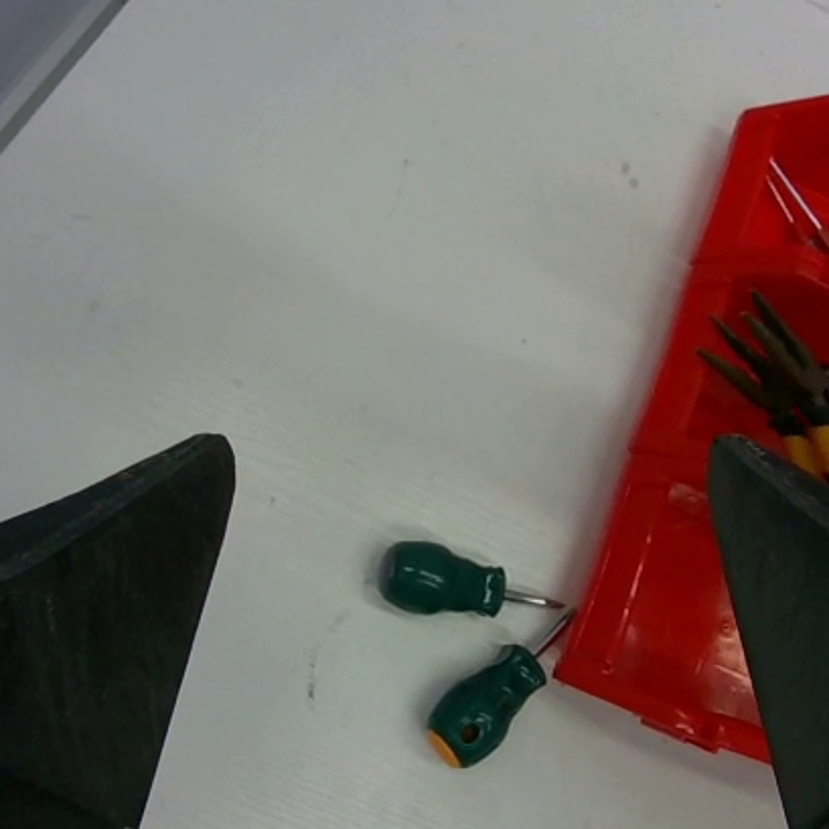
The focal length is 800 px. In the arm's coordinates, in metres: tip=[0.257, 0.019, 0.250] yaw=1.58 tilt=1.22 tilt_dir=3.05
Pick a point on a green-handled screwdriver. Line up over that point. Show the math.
Green-handled screwdriver: at (467, 728)
Where the gripper would land: (342, 561)
Gap right in the image ≈ 0.056 m
Gap up in the image ≈ -0.074 m
Image right, in the arm's axes = (cos(yaw), sin(yaw)) = (cos(1.58), sin(1.58)) = (-0.009, 1.000)
Image up, in the arm's axes = (-sin(yaw), cos(yaw)) = (-1.000, -0.009)
Move = gap right × image right + gap up × image up = 0.056 × (-0.009, 1.000) + (-0.074) × (-1.000, -0.009) = (0.073, 0.057) m
Target = tip + move = (0.257, 0.019) + (0.073, 0.057) = (0.330, 0.076) m
Length of the move = √(0.073² + 0.057²) = 0.093 m
Lined up to begin with (within 0.02 m)? 0.093 ≥ 0.02, so no
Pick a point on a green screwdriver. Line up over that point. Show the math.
Green screwdriver: at (426, 578)
Where the gripper would land: (342, 561)
Gap right in the image ≈ 0.036 m
Gap up in the image ≈ -0.009 m
Image right, in the arm's axes = (cos(yaw), sin(yaw)) = (cos(1.58), sin(1.58)) = (-0.009, 1.000)
Image up, in the arm's axes = (-sin(yaw), cos(yaw)) = (-1.000, -0.009)
Move = gap right × image right + gap up × image up = 0.036 × (-0.009, 1.000) + (-0.009) × (-1.000, -0.009) = (0.009, 0.036) m
Target = tip + move = (0.257, 0.019) + (0.009, 0.036) = (0.266, 0.055) m
Length of the move = √(0.009² + 0.036²) = 0.037 m
Lined up to begin with (within 0.02 m)? 0.037 ≥ 0.02, so no
